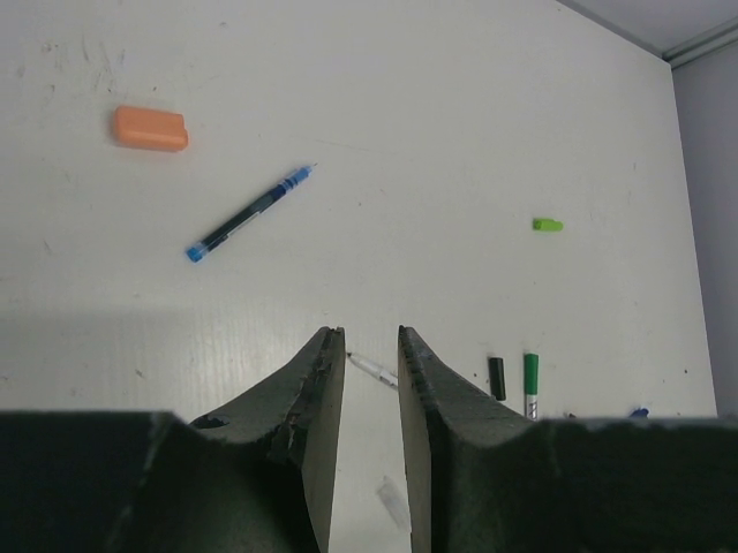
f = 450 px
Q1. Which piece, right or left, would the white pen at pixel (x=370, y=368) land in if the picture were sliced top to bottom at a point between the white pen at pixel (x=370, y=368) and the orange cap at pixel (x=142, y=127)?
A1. right

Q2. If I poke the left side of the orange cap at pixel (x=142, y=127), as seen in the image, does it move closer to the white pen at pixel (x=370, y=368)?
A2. yes

